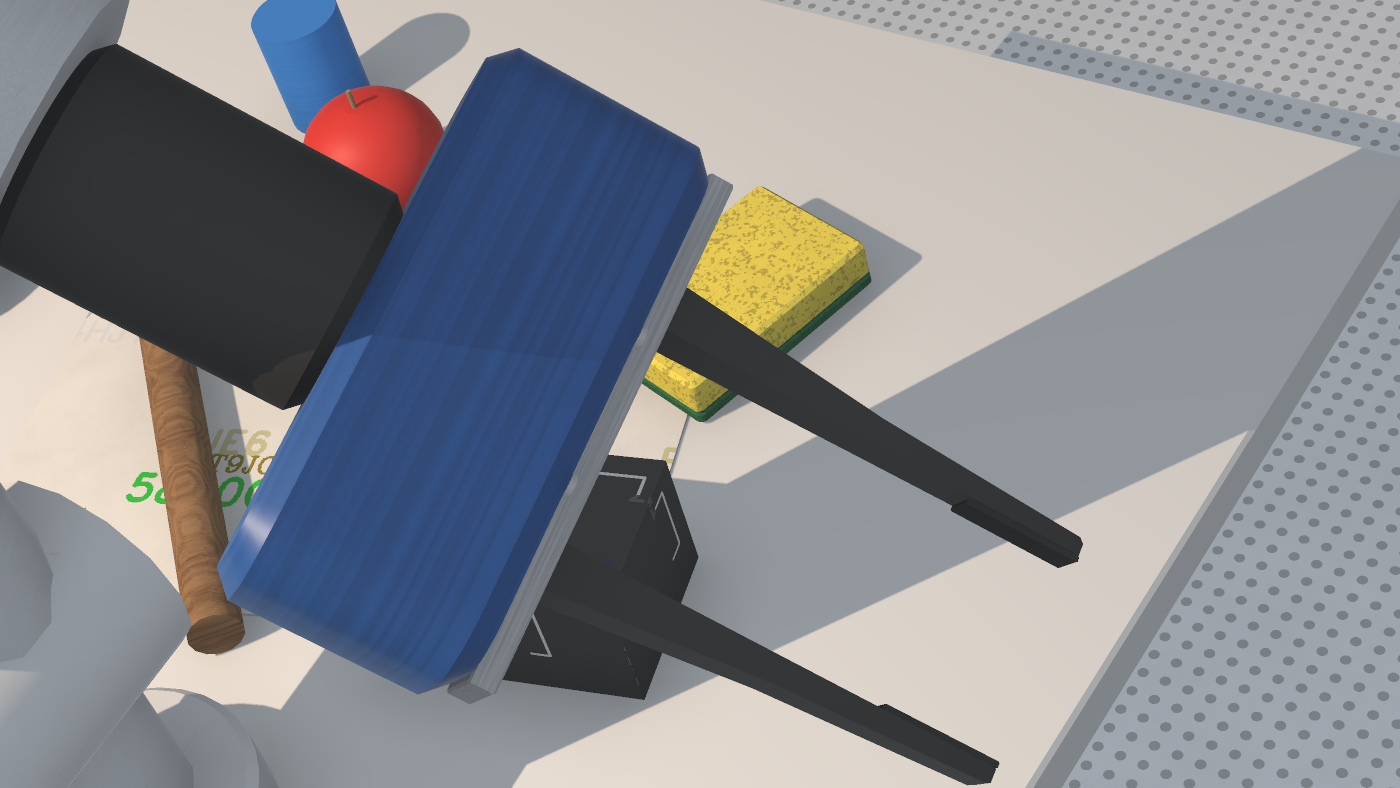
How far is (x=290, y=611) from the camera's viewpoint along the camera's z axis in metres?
0.433

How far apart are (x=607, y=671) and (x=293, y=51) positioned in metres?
0.429

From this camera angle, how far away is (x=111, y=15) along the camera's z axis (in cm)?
44.5

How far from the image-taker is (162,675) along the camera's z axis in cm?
98.7

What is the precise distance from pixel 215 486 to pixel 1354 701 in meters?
1.040

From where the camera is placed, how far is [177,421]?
1056 millimetres

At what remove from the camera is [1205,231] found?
1.035m

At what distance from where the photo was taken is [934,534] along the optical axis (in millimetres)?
949

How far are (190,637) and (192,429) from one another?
119 millimetres

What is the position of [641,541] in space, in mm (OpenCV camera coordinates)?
(-23, 58, 903)

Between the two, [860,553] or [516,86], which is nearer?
[516,86]

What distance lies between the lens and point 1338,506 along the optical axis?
1.886m

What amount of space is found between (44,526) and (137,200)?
0.414 metres

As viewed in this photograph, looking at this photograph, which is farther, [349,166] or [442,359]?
[349,166]

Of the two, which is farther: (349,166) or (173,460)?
(349,166)

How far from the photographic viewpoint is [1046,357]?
1.003 metres

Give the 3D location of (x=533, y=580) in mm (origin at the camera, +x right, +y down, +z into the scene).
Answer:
(-33, 36, 447)

